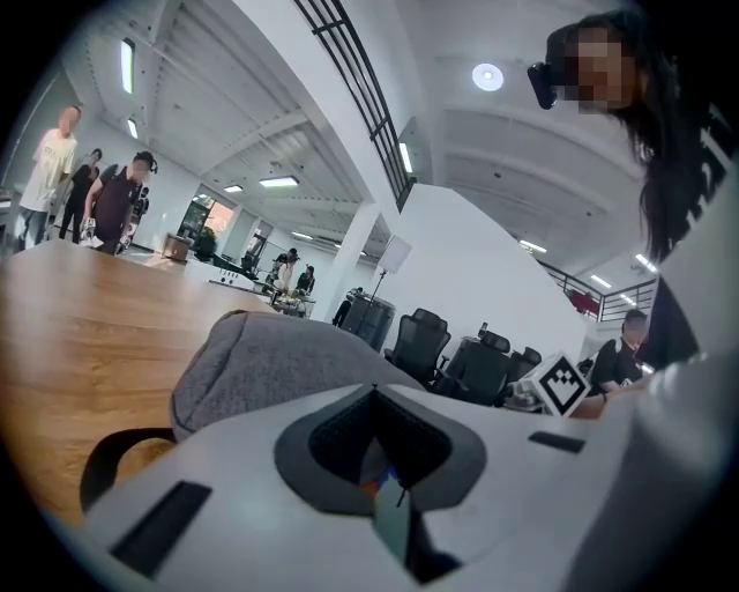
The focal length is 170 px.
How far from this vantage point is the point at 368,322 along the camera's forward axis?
232.6cm

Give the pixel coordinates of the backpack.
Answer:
(267,363)

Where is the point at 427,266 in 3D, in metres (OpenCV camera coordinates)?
(0.952, -0.554, 2.938)

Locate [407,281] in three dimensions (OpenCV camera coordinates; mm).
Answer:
(588, -290, 2985)

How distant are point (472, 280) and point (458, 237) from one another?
830 millimetres

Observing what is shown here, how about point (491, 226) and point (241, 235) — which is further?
point (241, 235)

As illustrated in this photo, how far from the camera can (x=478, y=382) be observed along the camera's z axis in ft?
5.280

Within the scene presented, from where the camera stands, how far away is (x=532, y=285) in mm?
2344

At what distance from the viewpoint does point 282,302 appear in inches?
77.78

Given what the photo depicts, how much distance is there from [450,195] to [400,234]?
4.481 feet

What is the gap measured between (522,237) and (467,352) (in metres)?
7.165

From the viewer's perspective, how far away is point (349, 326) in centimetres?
236.2

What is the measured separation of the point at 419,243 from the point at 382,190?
3.755ft

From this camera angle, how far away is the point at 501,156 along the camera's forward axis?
3219 millimetres

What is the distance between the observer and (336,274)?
2.443 meters

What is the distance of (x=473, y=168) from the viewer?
13.517 ft

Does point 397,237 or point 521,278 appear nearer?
point 397,237
